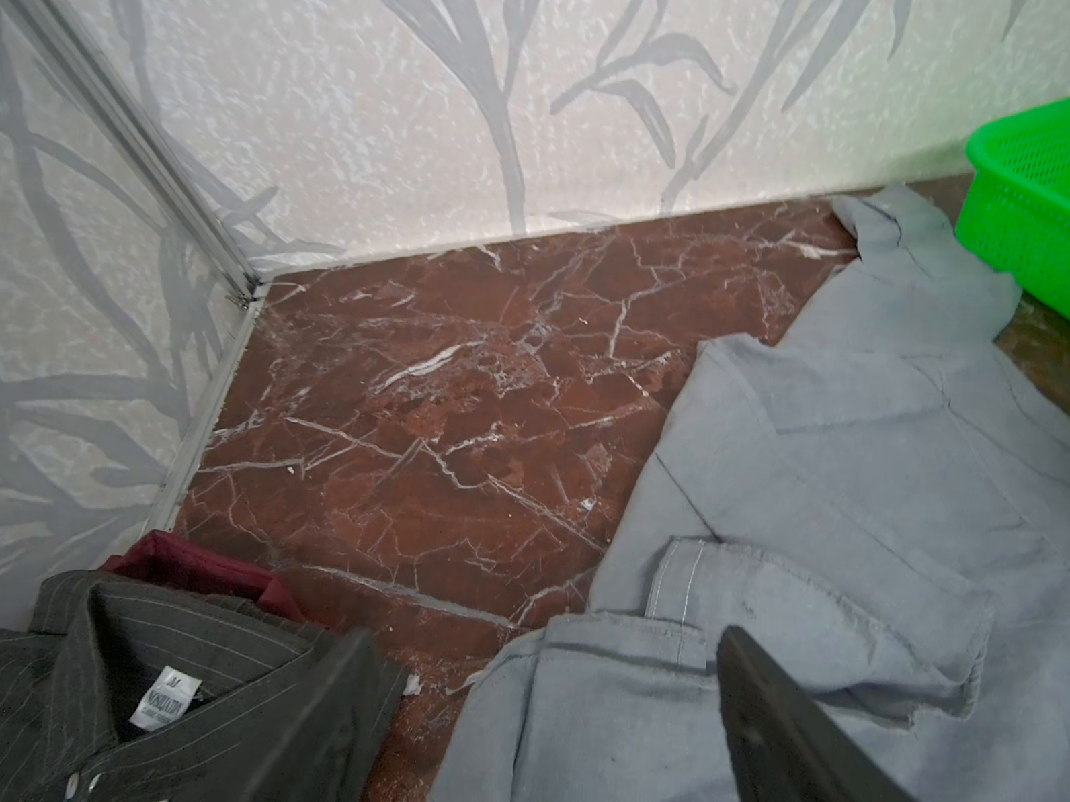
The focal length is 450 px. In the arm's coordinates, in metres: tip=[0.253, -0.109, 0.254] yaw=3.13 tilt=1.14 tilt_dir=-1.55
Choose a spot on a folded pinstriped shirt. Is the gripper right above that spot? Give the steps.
Folded pinstriped shirt: pixel (80, 692)
Going straight down, the gripper lands at: (571, 742)
Offset right in the image ≈ -0.279 m
Offset up in the image ≈ 0.023 m
Image right, in the arm's axes = (cos(yaw), sin(yaw)) = (cos(3.13), sin(3.13)) = (-1.000, 0.012)
Image up, in the arm's axes = (-sin(yaw), cos(yaw)) = (-0.012, -1.000)
Move = offset right × image right + offset up × image up = -0.279 × (-1.000, 0.012) + 0.023 × (-0.012, -1.000) = (0.279, -0.026) m
New position = tip + move = (0.253, -0.109) + (0.279, -0.026) = (0.532, -0.135) m
Distance to move = √(0.279² + (-0.026)²) = 0.280 m
Lined up (within 0.02 m)? 0.280 ≥ 0.02, so no
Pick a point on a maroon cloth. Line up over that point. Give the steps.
Maroon cloth: pixel (198, 561)
Going straight down, the gripper lands at: (571, 742)
Offset right in the image ≈ -0.270 m
Offset up in the image ≈ 0.105 m
Image right, in the arm's axes = (cos(yaw), sin(yaw)) = (cos(3.13), sin(3.13)) = (-1.000, 0.012)
Image up, in the arm's axes = (-sin(yaw), cos(yaw)) = (-0.012, -1.000)
Move = offset right × image right + offset up × image up = -0.270 × (-1.000, 0.012) + 0.105 × (-0.012, -1.000) = (0.269, -0.108) m
New position = tip + move = (0.253, -0.109) + (0.269, -0.108) = (0.522, -0.217) m
Distance to move = √(0.269² + (-0.108)²) = 0.290 m
Already lined up (within 0.02 m)? 0.290 ≥ 0.02, so no
